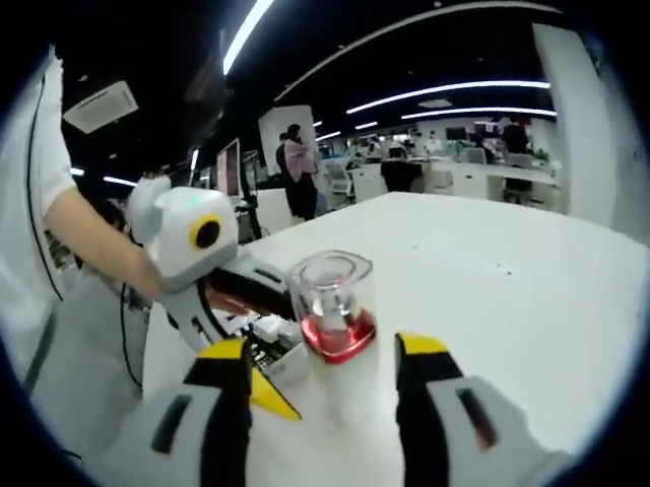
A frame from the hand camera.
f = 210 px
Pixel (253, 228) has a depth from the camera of 0.94m.
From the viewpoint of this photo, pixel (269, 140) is 4.43m away.
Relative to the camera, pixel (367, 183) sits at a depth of 2.88m.
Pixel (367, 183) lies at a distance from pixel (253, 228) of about 2.29m.
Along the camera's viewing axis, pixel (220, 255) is 0.15m out.
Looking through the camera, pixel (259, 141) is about 4.38m away.
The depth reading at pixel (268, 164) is 4.53m.
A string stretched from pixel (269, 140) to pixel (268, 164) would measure 0.60m.
